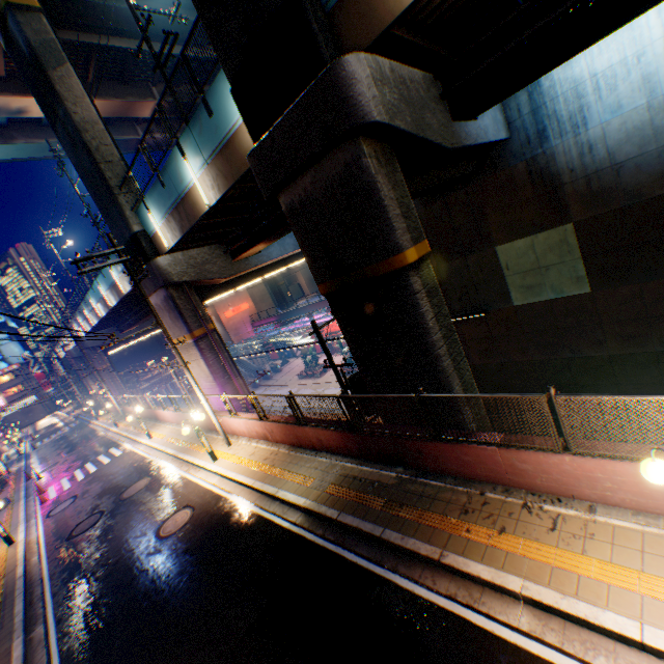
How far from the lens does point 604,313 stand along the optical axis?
13.9 m

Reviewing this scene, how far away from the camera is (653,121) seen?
35.4 ft

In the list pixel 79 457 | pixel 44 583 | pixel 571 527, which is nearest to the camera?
pixel 571 527

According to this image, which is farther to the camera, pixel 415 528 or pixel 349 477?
pixel 349 477

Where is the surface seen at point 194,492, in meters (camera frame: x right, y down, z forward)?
(-5.28, 6.16, 12.76)

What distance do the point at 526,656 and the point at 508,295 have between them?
1429cm

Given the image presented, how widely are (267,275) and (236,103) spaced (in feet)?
48.9

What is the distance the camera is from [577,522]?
5.64m

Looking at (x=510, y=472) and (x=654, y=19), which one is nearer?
(x=510, y=472)

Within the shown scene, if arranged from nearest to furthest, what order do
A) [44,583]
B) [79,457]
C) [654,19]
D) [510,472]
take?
[510,472]
[654,19]
[44,583]
[79,457]

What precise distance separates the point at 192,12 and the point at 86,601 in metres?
31.5

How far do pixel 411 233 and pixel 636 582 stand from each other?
730cm

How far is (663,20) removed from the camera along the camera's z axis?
386 inches

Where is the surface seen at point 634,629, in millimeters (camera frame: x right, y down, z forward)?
(3800, 3735, 4172)

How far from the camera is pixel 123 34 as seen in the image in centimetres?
2134

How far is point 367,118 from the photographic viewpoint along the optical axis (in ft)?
23.1

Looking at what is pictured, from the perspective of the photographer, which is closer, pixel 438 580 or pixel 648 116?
pixel 438 580

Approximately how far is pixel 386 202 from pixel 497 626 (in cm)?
801

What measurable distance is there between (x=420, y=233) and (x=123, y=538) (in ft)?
46.6

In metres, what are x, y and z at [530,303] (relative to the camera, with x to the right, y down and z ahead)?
(9.30, -1.34, 15.54)

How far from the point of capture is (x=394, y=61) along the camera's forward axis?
338 inches

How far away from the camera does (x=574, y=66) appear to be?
447 inches

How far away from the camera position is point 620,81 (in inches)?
427
